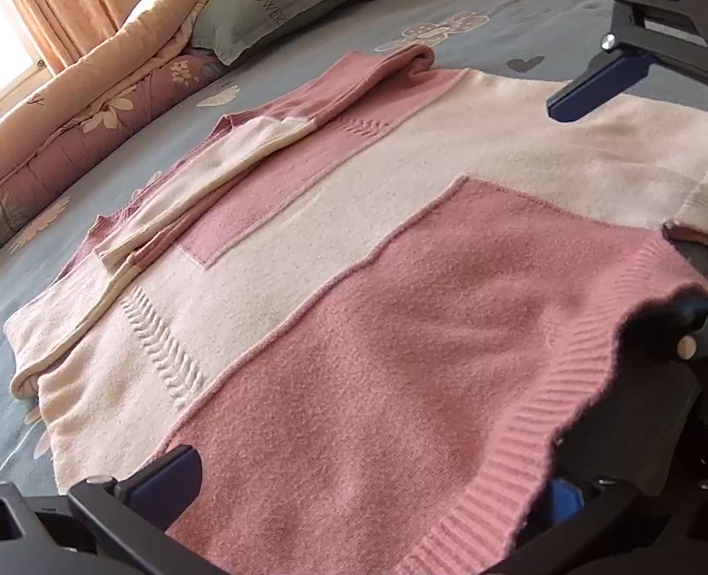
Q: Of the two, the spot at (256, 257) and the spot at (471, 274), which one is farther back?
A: the spot at (256, 257)
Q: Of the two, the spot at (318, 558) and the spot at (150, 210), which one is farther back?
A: the spot at (150, 210)
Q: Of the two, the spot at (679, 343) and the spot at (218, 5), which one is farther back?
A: the spot at (218, 5)
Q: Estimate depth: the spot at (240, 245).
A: about 12.1 inches
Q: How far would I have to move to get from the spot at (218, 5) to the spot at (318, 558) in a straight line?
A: about 42.7 inches
